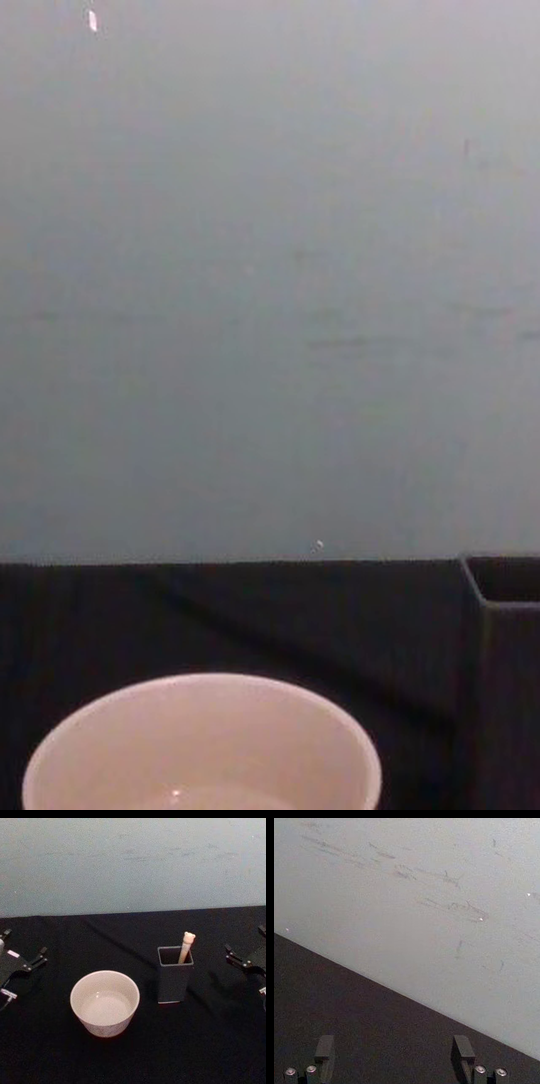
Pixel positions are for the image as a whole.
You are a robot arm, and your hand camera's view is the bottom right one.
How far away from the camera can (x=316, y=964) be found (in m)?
0.42

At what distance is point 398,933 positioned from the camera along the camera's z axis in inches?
16.57

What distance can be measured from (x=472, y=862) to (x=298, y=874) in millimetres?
244

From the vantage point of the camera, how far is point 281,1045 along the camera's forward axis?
27.9 cm

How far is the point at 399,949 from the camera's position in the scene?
43.0 centimetres

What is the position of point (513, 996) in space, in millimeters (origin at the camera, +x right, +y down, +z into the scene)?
(148, 64, 424)

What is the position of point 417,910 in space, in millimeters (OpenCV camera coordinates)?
(13, -55, 404)

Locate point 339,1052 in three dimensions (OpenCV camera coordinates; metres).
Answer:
(-0.071, 0.106, 0.301)

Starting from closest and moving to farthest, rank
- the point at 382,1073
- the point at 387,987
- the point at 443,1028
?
the point at 382,1073 < the point at 443,1028 < the point at 387,987

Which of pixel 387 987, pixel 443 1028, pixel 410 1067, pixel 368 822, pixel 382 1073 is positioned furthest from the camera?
pixel 387 987

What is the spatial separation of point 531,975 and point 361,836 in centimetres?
29.4

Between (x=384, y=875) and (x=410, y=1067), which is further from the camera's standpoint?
(x=384, y=875)

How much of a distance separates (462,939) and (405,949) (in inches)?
3.17

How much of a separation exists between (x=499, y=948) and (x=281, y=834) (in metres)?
0.34

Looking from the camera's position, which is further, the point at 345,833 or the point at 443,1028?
the point at 443,1028

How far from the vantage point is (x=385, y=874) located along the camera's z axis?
39.4 centimetres

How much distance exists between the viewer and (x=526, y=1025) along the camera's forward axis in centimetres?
43.7

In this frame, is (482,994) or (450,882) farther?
(482,994)

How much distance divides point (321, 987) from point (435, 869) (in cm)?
21.4

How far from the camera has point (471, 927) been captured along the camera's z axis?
0.40m

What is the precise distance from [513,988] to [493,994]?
27 mm

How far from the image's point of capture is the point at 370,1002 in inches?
15.51

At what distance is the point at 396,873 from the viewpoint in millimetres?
391
